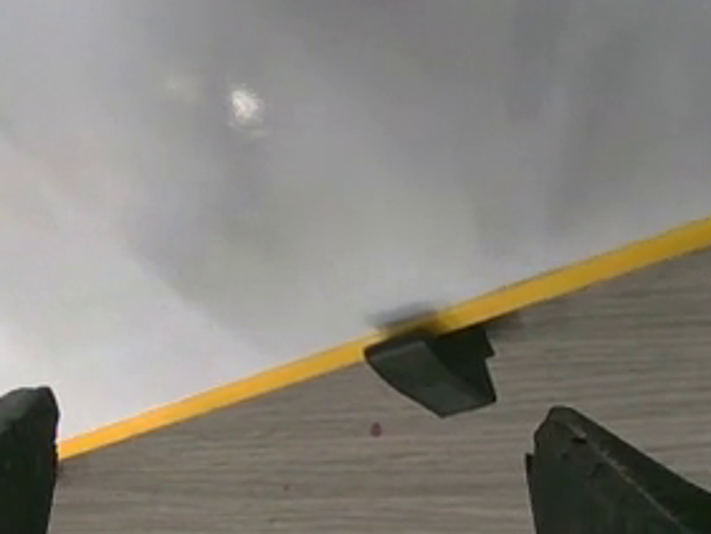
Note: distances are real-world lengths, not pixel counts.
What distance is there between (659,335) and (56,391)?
130 millimetres

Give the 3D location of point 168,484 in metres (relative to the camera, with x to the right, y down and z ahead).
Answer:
(-0.052, 0.061, 0.272)

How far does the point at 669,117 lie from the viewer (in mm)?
140

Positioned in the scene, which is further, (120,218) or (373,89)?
(120,218)

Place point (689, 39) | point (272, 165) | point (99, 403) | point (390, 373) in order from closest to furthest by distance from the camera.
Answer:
point (689, 39)
point (272, 165)
point (390, 373)
point (99, 403)

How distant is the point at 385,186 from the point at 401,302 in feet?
0.11

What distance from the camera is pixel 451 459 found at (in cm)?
23.4

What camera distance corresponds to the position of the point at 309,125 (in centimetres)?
14.4

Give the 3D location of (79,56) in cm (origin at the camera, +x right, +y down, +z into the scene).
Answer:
(-3.8, -2.9, 13.4)

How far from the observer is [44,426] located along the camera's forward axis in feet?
0.46

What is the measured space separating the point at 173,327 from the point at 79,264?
0.086 feet

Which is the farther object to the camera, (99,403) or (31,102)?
(99,403)

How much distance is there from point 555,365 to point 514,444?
2.4 cm

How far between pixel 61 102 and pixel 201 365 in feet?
0.27

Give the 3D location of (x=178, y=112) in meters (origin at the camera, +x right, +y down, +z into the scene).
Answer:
(-0.026, -0.022, 0.143)

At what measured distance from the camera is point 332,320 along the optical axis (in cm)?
18.9

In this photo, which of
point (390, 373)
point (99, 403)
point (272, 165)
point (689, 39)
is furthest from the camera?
point (99, 403)

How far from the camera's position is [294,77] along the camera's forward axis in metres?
0.14

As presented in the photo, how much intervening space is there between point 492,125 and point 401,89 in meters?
0.01

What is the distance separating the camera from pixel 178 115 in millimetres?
143

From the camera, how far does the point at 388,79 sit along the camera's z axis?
13.6 cm

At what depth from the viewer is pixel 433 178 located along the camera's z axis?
154 millimetres

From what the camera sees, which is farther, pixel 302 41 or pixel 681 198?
pixel 681 198
